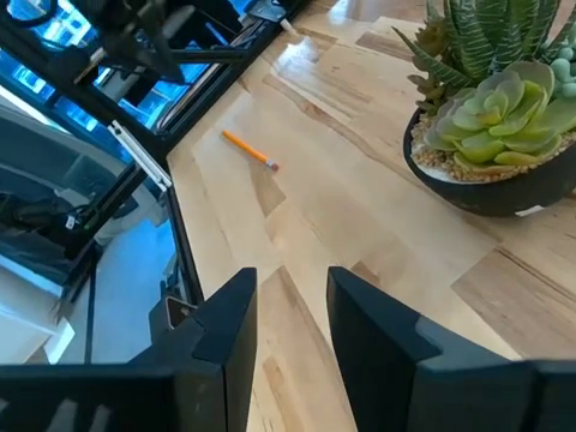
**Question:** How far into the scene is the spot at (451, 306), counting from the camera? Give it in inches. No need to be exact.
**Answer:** 10

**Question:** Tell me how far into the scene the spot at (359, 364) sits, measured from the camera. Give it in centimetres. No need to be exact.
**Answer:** 8

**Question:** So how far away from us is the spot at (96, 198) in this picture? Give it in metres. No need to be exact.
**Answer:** 0.76

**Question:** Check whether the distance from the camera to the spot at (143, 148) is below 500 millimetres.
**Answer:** nope

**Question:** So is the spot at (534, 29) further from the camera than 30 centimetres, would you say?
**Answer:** nope

